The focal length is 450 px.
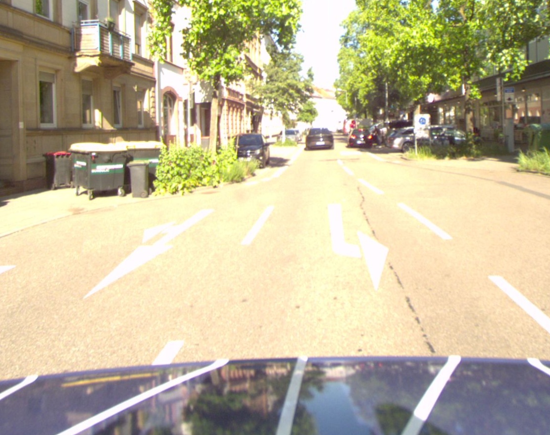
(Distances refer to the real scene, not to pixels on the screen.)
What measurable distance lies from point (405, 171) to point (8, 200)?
12.2 metres

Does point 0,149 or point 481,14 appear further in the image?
point 481,14

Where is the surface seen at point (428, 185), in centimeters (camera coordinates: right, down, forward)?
(433, -93, 1244)

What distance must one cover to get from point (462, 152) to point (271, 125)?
47.1 metres

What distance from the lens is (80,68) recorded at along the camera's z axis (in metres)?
14.1

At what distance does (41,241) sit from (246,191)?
584cm

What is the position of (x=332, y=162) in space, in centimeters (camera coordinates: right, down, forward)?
(275, -260, 2073)

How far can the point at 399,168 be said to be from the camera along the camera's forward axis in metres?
17.3

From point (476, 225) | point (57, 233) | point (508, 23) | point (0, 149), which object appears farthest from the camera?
point (508, 23)

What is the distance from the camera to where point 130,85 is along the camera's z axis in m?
18.6

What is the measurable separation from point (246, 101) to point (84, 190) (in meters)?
35.5

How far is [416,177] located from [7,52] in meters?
12.0

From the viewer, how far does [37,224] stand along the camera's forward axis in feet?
30.9

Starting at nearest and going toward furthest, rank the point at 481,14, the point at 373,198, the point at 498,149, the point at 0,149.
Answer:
1. the point at 373,198
2. the point at 0,149
3. the point at 481,14
4. the point at 498,149

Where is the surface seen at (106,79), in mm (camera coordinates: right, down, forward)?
(-6172, -5128, 16395)

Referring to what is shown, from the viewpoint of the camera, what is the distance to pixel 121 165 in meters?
11.5

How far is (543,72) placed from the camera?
24853mm

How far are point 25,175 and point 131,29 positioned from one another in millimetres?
8983

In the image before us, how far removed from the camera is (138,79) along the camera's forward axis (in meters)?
19.3

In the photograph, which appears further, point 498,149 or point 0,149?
point 498,149

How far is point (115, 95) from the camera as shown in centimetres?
1813

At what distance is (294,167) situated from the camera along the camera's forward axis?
65.4 ft

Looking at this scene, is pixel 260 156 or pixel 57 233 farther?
pixel 260 156
